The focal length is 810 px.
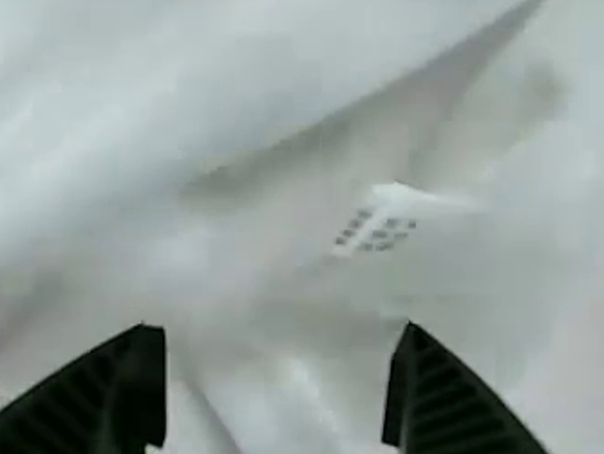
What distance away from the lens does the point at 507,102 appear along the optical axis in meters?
0.154

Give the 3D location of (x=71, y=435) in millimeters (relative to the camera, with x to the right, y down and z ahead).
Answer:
(-30, 27, 102)

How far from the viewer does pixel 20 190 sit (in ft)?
0.480

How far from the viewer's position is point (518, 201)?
15.7 centimetres

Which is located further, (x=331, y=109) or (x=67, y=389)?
(x=331, y=109)

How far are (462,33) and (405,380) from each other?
65 mm

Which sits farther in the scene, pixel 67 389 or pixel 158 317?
pixel 158 317

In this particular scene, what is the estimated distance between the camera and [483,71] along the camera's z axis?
15.3 centimetres

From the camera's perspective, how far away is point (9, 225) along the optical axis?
14.8 cm

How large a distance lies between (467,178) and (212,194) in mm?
48

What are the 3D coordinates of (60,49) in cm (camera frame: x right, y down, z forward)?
(-4.3, -3.2, 14.4)

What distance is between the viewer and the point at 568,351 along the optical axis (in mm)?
171

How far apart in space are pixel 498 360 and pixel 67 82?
101mm

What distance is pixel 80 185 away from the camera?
5.79 inches

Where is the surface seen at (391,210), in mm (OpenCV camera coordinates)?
(16, -3, 152)

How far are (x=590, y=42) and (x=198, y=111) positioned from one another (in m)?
0.069

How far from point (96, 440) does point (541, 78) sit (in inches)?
3.93

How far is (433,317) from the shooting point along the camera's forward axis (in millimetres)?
164

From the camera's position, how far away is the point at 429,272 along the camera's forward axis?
0.159m
